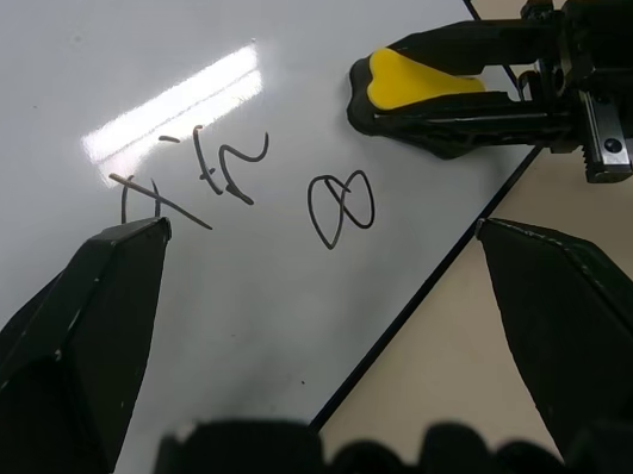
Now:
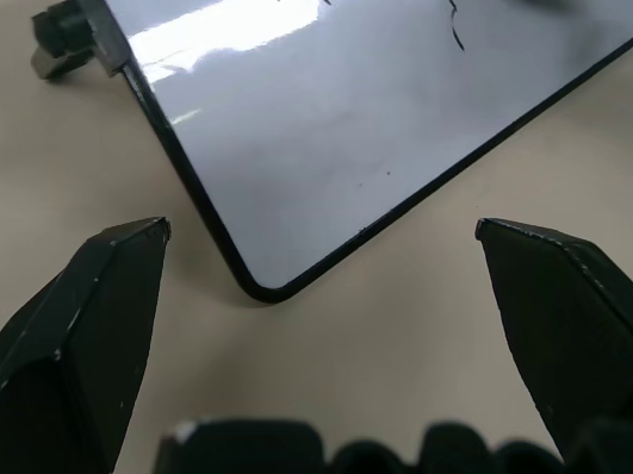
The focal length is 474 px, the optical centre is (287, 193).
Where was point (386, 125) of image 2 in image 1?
[290, 333]
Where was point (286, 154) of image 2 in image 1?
[185, 402]
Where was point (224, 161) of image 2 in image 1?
hidden
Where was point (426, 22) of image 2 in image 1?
[316, 212]
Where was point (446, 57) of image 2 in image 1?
[343, 241]
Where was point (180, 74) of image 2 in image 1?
hidden
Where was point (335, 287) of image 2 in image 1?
out of view
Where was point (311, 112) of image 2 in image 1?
[206, 348]
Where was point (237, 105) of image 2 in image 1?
hidden
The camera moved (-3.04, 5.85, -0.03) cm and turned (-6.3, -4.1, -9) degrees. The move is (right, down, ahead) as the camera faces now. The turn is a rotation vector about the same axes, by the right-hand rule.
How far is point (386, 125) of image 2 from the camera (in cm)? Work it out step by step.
Match in image 1: (290, 333)
Lens distortion: small
With the camera's turn undone = (290, 333) rotated by (6.3, 4.1, 9) degrees = (306, 280)
Parallax in y = 280 - 125 = 155 px
Pixels from centre = 280 - 193 = 87 px
Depth = (focal length * move down - pixels from centre * move ahead) / parallax = (474 * 5.85 - 87 * (-0.03)) / 155 = (2772.9 - (-2.61)) / 155 = 2775.51 / 155 = 17.9 cm
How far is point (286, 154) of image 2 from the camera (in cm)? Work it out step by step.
Match in image 1: (185, 402)
Lens distortion: small
With the camera's turn undone = (185, 402) rotated by (6.3, 4.1, 9) degrees = (197, 325)
Parallax in y = 325 - 154 = 171 px
Pixels from centre = 325 - 193 = 132 px
Depth = (focal length * move down - pixels from centre * move ahead) / parallax = (474 * 5.85 - 132 * (-0.03)) / 171 = (2772.9 - (-3.96)) / 171 = 2776.86 / 171 = 16.2 cm
